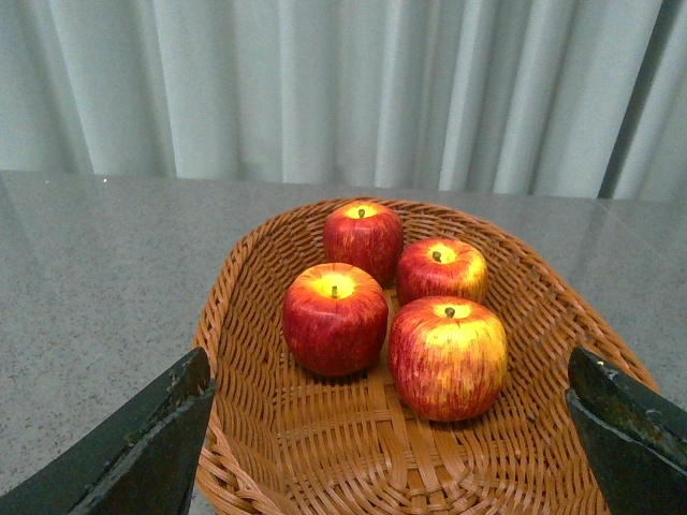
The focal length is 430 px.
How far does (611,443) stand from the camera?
82mm

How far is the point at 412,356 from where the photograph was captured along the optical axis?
0.765 ft

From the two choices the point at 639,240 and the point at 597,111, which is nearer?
the point at 639,240

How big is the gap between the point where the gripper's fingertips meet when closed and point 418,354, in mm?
136

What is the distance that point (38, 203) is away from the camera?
0.565 metres

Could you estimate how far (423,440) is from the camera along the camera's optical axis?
0.245 metres

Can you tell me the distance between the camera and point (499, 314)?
1.087 feet

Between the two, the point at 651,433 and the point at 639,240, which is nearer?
the point at 651,433

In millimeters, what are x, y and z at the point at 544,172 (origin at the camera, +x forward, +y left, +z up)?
(666, -315, 144)

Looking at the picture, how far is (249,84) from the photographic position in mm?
637

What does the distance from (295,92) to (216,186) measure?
0.585 feet

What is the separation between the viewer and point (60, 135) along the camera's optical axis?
2.256 feet

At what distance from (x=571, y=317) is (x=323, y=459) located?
17.5 cm

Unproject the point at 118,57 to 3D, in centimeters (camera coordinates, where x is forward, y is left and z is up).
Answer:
(60.5, 32.0, 29.5)

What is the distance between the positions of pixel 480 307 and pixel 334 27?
0.485 m

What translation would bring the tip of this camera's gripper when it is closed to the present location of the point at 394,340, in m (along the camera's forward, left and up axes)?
(0.146, -0.021, -0.023)

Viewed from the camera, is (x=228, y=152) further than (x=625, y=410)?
Yes

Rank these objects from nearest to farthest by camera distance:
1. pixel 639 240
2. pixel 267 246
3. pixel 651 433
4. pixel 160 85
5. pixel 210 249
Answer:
1. pixel 651 433
2. pixel 267 246
3. pixel 210 249
4. pixel 639 240
5. pixel 160 85

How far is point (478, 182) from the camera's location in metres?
0.680

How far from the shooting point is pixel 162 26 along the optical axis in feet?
1.817

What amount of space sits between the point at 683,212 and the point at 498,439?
0.557 metres

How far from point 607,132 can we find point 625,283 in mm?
286

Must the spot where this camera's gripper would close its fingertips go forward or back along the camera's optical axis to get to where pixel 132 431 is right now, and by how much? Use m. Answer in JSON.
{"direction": "back", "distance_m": 0.032}

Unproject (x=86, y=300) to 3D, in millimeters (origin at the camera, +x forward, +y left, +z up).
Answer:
(377, 228, -33)

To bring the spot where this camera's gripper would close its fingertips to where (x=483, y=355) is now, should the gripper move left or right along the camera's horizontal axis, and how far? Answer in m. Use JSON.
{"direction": "right", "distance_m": 0.065}

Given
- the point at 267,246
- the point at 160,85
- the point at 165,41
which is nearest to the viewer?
the point at 267,246

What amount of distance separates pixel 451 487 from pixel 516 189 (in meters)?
0.535
